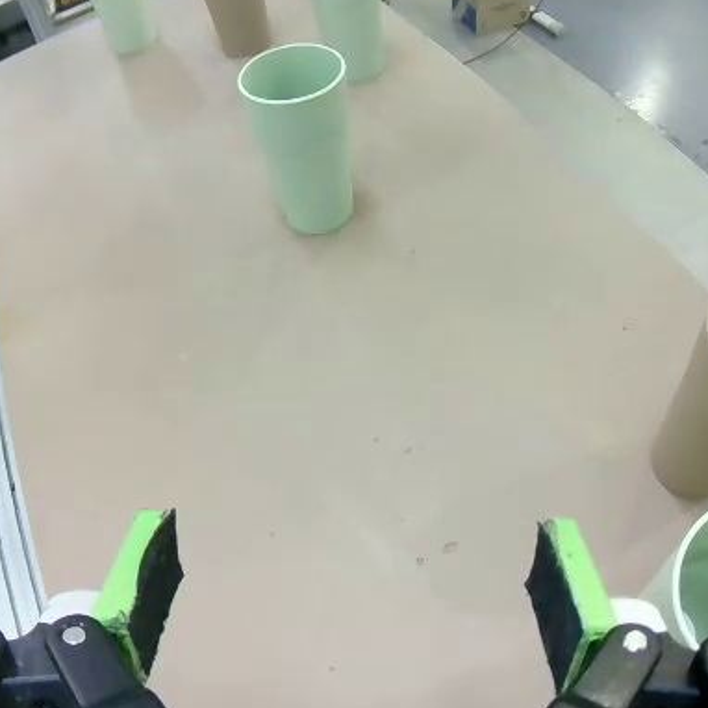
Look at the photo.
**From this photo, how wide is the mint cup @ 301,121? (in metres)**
0.076 m

